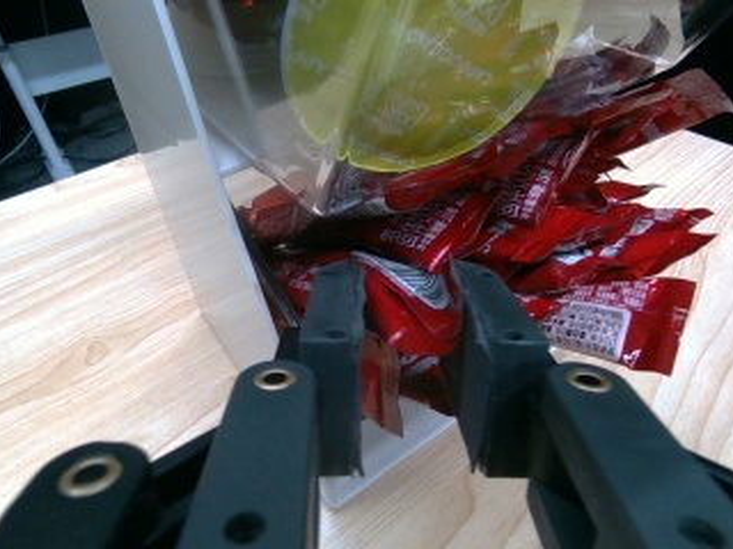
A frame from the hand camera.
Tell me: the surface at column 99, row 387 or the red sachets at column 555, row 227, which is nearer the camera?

red sachets at column 555, row 227

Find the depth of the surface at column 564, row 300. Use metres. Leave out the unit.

0.13

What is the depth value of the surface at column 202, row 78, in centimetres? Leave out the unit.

11

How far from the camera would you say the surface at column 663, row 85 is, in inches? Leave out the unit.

5

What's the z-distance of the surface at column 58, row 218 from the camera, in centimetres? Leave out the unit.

32

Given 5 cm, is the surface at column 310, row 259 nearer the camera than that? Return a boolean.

false

